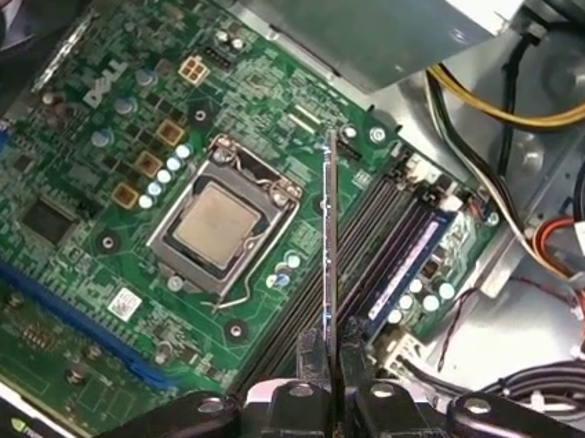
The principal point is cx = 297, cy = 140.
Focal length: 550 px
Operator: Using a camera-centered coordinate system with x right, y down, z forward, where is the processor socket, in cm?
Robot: (-2.9, 3.2, 26.1)
